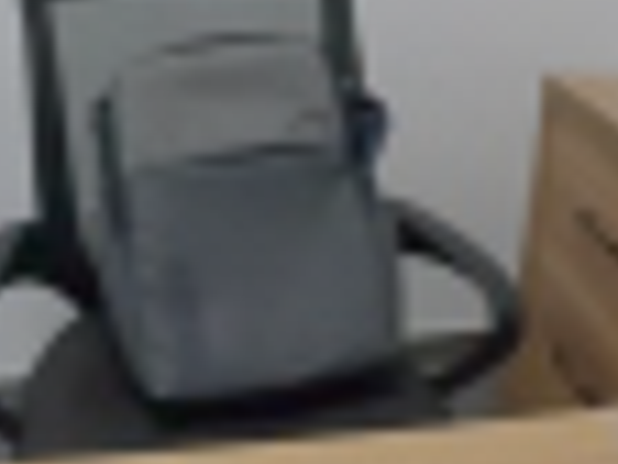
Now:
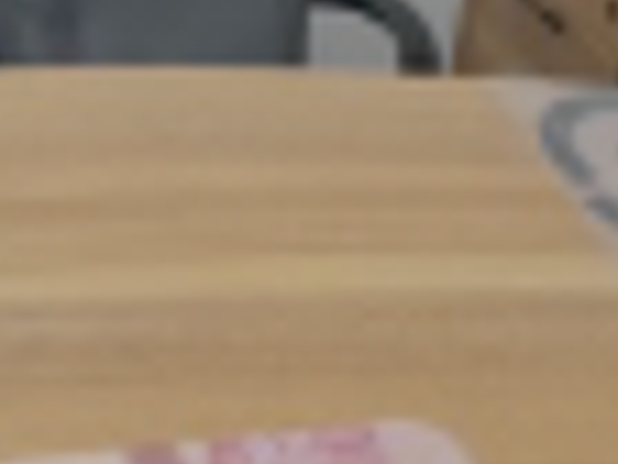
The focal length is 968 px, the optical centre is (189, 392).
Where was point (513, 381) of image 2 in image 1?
out of view
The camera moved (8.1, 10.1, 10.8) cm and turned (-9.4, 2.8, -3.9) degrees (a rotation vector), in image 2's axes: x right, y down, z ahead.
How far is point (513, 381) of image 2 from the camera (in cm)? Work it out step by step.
In image 1: out of view, so can't triangulate
Estimated depth ≈ 31.4 cm
